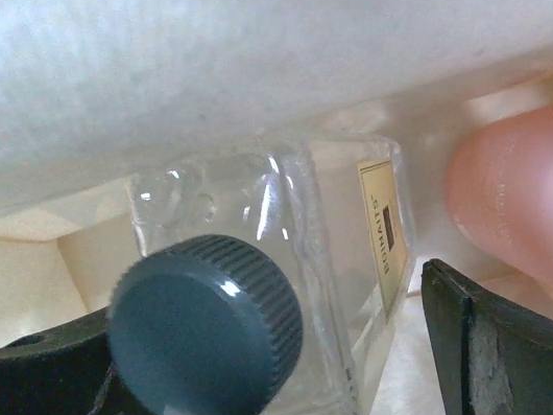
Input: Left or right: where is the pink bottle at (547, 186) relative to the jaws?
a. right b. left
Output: a.
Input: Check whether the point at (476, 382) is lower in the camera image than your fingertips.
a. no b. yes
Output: b.
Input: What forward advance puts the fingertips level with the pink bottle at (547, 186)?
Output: 11 millimeters
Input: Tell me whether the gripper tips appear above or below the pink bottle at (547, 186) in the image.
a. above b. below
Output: b.
